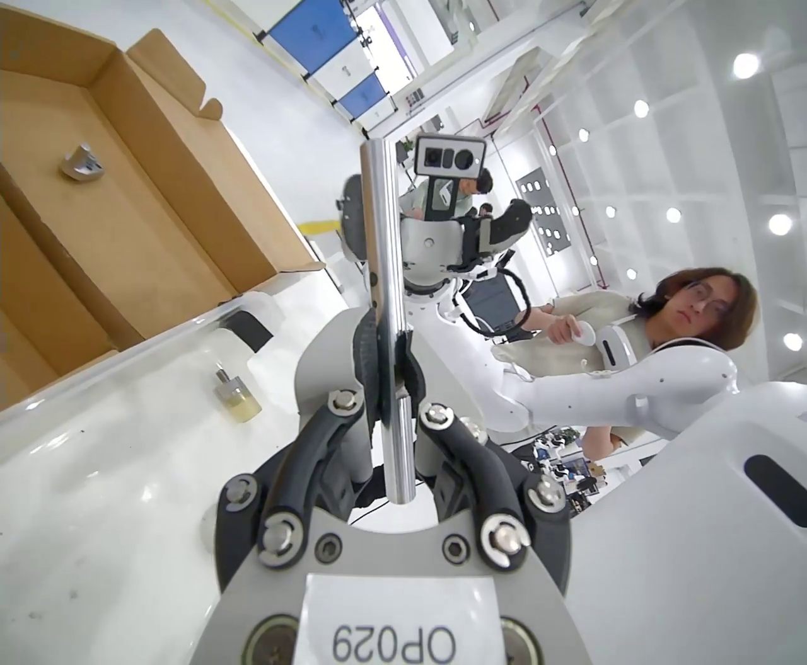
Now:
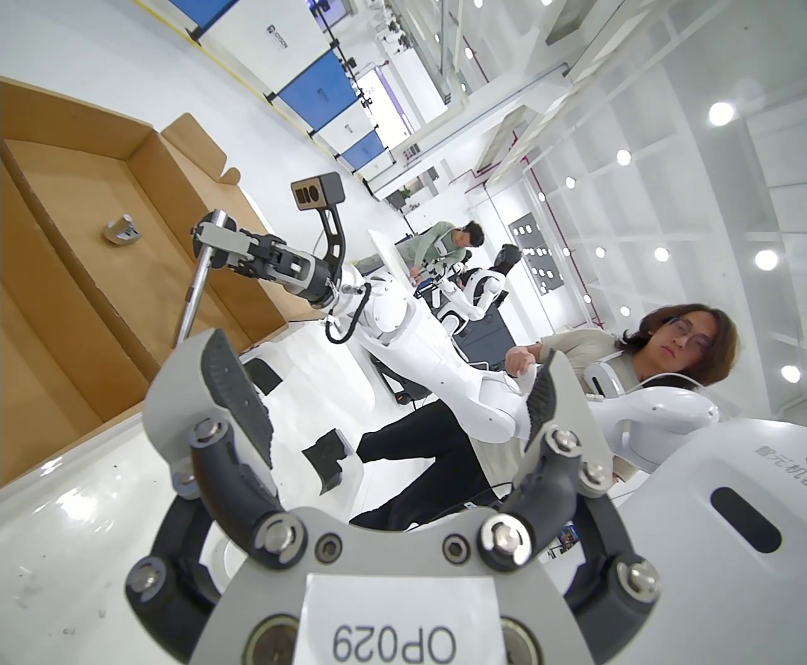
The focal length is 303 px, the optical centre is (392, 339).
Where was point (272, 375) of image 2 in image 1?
[260, 330]
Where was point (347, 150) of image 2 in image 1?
[344, 96]
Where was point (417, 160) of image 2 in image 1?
[421, 107]
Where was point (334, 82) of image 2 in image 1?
[330, 18]
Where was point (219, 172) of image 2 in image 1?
[198, 103]
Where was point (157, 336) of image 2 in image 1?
[123, 283]
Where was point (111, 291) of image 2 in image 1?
[71, 233]
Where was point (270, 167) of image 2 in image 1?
[262, 114]
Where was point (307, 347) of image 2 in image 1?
[303, 300]
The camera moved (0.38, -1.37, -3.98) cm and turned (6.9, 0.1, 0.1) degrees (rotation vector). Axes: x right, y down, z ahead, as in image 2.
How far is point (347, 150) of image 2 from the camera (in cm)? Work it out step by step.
In image 1: (344, 96)
Lens distortion: too large to triangulate
Depth ≈ 513.4 cm
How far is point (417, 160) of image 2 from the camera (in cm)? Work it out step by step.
In image 1: (421, 107)
Lens distortion: small
Corrected for the turn = (421, 107) rotated by (-6.9, -0.1, -0.1) degrees = (418, 160)
Disparity in x = 418 − 417 = 1 px, too small to triangulate
Depth ≈ 510.9 cm
